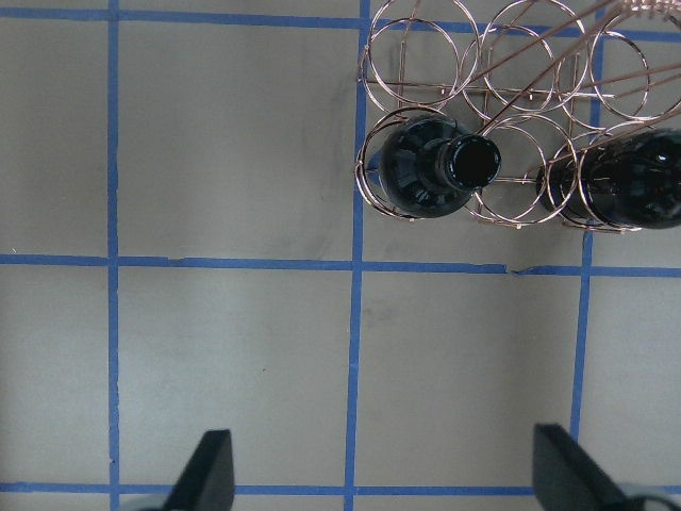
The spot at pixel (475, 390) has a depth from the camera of 51.7 centimetres.
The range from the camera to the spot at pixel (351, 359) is 51.0 centimetres.
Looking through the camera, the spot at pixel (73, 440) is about 50.6 centimetres away.
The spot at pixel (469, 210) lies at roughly 49.8 centimetres from the camera.
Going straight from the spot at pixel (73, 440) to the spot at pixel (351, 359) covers 29.9 centimetres.
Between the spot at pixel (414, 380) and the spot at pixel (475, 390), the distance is 6.5 centimetres.
